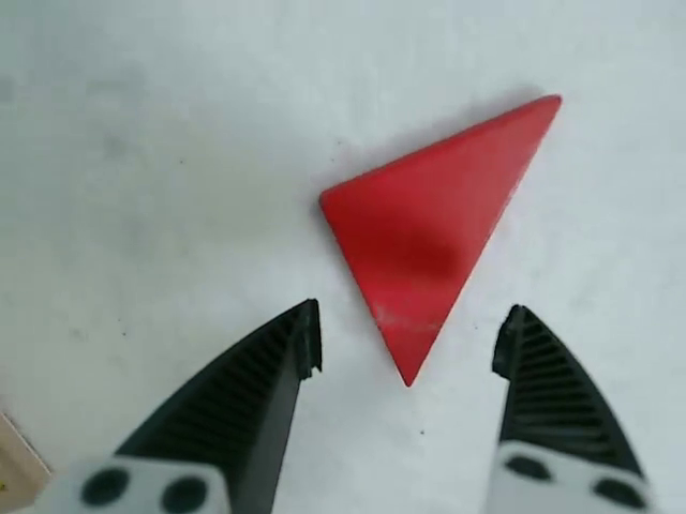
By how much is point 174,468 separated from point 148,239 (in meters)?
0.090

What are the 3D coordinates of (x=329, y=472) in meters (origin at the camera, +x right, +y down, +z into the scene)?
(-0.003, 0.083, 0.182)

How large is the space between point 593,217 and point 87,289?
0.161m

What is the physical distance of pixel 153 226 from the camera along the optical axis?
15.0 centimetres

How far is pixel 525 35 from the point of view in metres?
0.129

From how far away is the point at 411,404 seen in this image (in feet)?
0.553

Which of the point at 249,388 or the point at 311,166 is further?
the point at 311,166

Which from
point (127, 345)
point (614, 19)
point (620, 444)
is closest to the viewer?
point (620, 444)

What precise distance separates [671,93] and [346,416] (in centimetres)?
14.0

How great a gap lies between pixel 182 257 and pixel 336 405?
0.239 ft

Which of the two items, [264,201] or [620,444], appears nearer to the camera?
[620,444]

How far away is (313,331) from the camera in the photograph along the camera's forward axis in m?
0.124

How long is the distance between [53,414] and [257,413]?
0.419ft

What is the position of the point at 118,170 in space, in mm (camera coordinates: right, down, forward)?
(-64, -23, 144)

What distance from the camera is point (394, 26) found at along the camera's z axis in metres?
0.129

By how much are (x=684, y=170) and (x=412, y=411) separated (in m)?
0.112

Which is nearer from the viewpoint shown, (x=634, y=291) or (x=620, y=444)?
(x=620, y=444)

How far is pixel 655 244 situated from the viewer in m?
0.150

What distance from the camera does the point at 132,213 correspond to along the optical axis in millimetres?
149

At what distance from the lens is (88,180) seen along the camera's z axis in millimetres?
146

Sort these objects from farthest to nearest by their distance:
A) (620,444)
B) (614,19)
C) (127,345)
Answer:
(127,345), (614,19), (620,444)

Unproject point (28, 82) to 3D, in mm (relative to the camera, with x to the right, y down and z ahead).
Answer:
(-86, -47, 136)

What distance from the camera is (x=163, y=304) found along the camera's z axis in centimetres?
15.9
